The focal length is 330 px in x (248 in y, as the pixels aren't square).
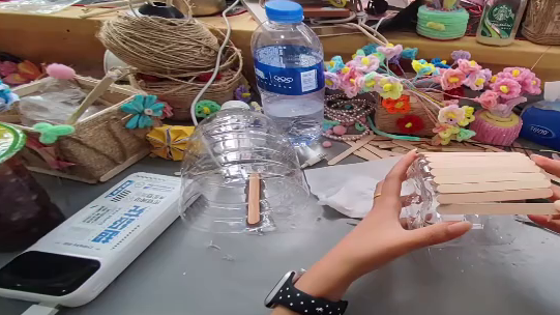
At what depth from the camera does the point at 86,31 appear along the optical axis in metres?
0.613

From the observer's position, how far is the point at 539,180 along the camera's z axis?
20.0cm

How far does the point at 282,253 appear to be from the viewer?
338mm

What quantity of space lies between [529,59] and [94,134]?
501 mm

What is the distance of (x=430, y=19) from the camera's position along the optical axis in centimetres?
37.8

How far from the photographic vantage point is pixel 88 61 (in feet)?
2.206

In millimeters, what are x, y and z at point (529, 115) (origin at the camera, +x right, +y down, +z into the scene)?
(331, -76, 366)

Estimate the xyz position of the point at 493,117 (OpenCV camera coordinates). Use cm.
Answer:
(27.1, -6.9, 36.9)

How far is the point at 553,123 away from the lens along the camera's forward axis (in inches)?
13.47

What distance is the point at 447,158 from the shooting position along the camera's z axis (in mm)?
240

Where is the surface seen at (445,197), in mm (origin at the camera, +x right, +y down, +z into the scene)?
(111, 40, 211)

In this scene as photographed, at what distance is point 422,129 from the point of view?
0.423 meters

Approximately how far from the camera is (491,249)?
0.279m
